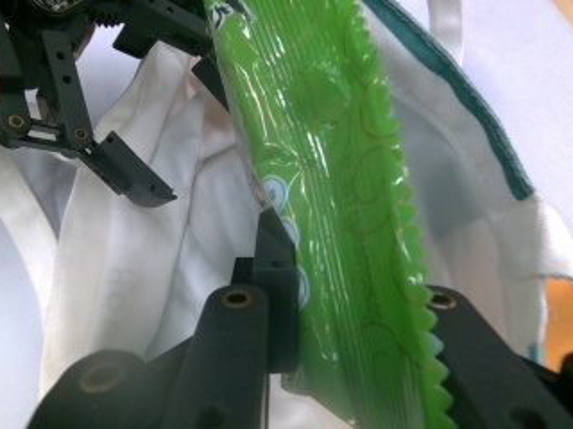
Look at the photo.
The distance between the lens and the packet at (324, 134) is 85 millimetres.
The z-distance from the camera to pixel (312, 86) is 88 millimetres.
The depth at pixel (215, 134) is 268 millimetres.
